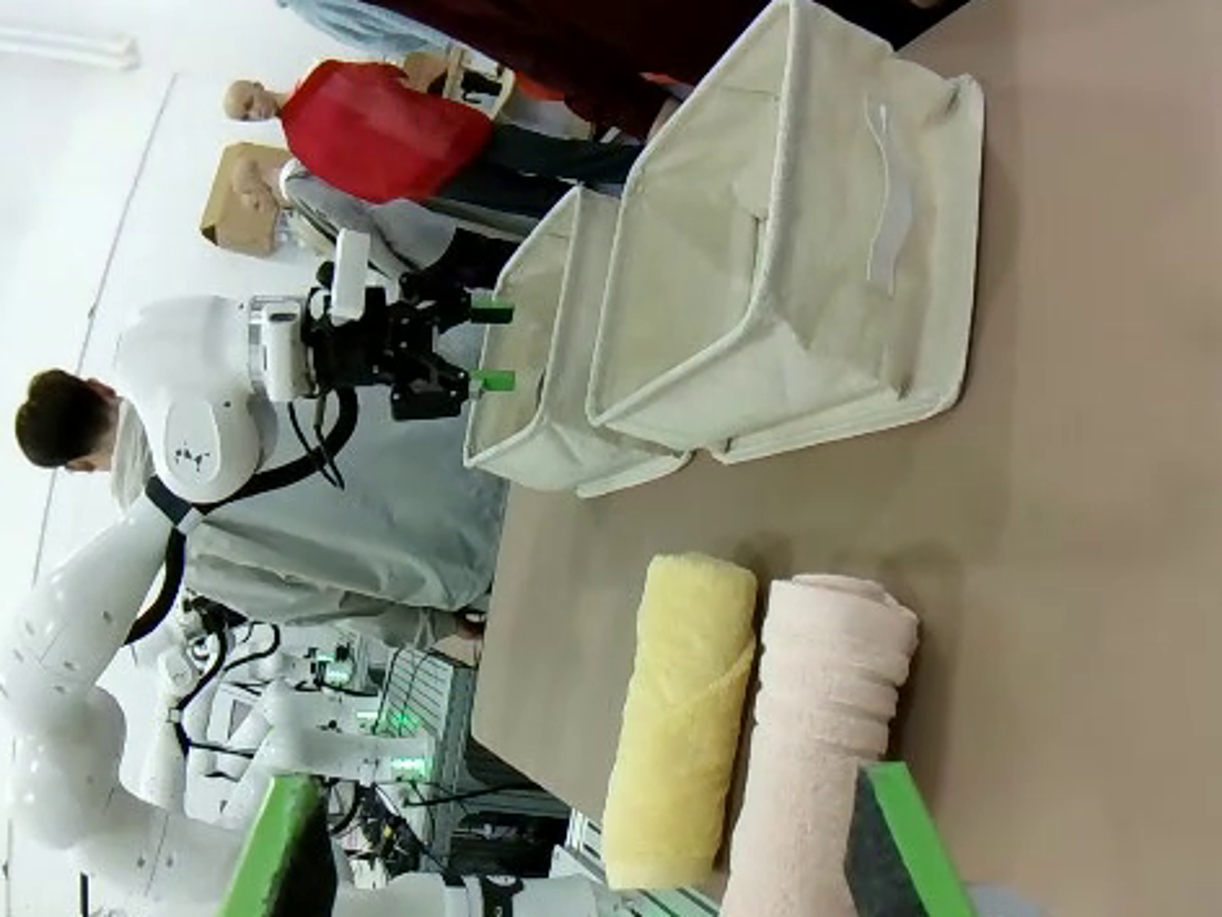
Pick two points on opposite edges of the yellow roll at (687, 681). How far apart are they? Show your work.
True size ≈ 21.7 cm
Edge pixels: (652, 888), (709, 559)
Size in the image = √((709 − 652)² + (888 − 559)²) = 334 px
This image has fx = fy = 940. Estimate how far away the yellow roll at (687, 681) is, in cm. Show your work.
Depth = focal length × true size / size in the image = 940 × 21.7 / 334 = 61.1 cm
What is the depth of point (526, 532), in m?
1.20
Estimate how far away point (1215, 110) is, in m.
0.33
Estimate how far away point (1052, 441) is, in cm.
41.1
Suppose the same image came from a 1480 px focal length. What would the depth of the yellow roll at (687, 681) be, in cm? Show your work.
Depth = focal length × true size / size in the image = 1480 × 21.7 / 334 = 96.2 cm
